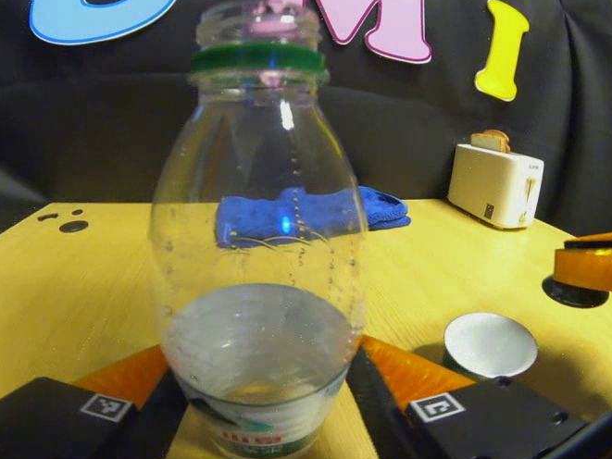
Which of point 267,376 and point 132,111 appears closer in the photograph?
point 267,376

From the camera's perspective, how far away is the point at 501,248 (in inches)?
16.05

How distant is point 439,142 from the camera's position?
1.834ft

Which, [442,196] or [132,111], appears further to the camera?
[442,196]

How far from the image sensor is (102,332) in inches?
7.86

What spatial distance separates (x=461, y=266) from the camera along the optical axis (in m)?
0.36

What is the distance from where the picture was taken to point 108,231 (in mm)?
367

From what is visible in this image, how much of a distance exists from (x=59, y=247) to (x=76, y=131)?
221 millimetres

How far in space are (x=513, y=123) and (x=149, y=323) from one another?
32.38 inches

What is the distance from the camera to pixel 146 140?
0.40m

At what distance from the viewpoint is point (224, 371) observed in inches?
3.32

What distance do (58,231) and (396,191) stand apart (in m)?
0.63

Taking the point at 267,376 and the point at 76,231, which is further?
the point at 76,231

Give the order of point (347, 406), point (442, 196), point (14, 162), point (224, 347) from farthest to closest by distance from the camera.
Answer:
point (442, 196)
point (14, 162)
point (347, 406)
point (224, 347)

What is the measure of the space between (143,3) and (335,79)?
34.3 cm

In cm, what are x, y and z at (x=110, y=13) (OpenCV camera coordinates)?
(-27.8, -36.0, 24.9)

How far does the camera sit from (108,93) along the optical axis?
0.34m

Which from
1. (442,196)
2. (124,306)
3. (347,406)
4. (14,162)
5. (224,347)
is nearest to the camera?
(224,347)

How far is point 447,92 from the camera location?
1.616 ft

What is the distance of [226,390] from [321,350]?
1.39 inches

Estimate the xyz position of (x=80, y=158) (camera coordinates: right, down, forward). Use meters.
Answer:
(-0.378, -0.128, 0.380)

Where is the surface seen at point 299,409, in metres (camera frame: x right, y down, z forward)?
(0.000, 0.072, 0.087)

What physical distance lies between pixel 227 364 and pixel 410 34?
59.1cm
